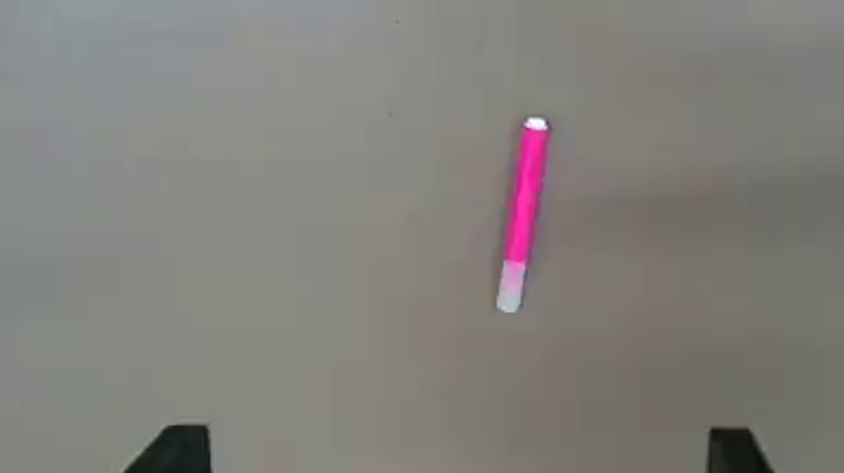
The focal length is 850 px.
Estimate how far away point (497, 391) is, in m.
0.593
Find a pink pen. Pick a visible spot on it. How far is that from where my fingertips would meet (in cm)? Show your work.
Where the fingertips would meet: pixel (465, 441), depth ≈ 15.6 cm
Pink pen: pixel (532, 165), depth ≈ 55.4 cm
Ahead = object depth - fingertip depth = 55.4 - 15.6 = 39.8 cm
Right of the fingertips ≈ 2.3 cm
Down from the fingertips ≈ -5.2 cm
Distance = sqrt(ahead^2 + right^2 + down^2) = sqrt(39.8^2 + 2.3^2 + (-5.2)^2) = 40.2 cm
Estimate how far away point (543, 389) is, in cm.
59.4
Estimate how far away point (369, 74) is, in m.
0.552
